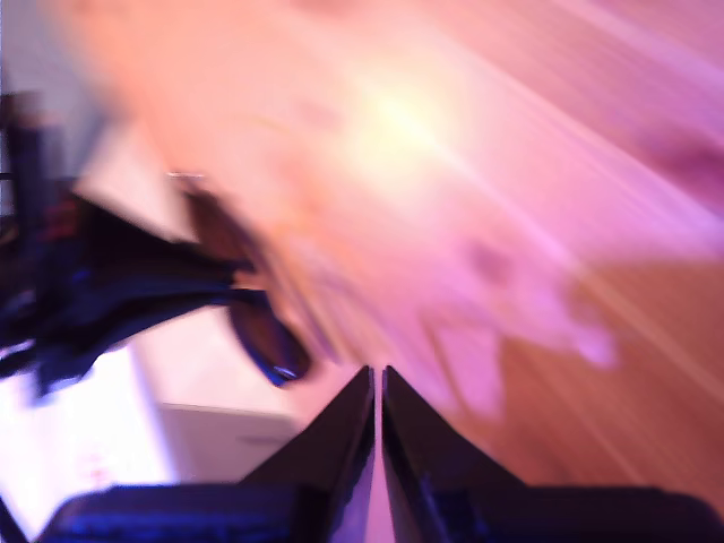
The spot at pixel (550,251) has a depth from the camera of 24.4 centimetres.
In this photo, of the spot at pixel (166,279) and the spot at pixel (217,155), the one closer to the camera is the spot at pixel (166,279).
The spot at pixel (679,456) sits 19.8 centimetres from the camera.
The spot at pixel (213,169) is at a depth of 42.7 centimetres.
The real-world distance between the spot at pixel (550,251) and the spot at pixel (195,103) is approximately 35.7 centimetres.
